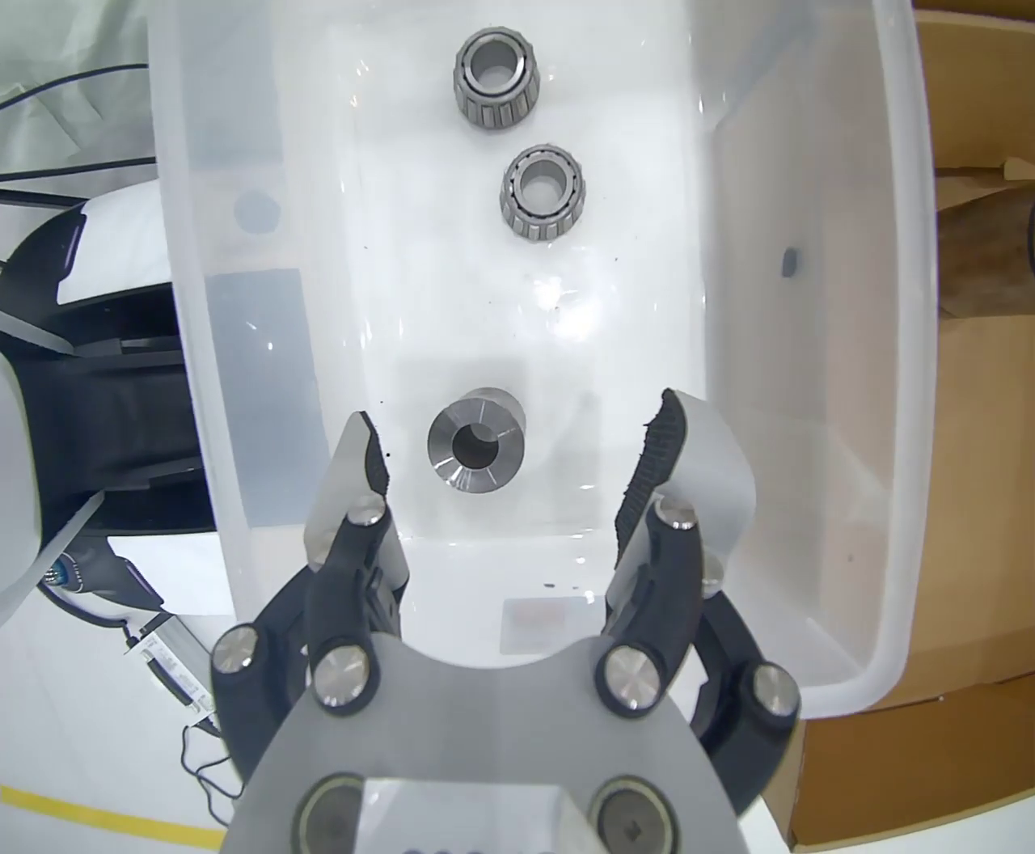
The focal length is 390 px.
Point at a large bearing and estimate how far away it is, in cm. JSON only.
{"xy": [497, 72], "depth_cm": 16.2}
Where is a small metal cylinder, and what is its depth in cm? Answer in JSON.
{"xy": [475, 440], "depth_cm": 15.0}
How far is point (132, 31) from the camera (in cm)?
34.0
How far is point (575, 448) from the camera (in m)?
0.195
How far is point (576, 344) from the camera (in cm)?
18.7
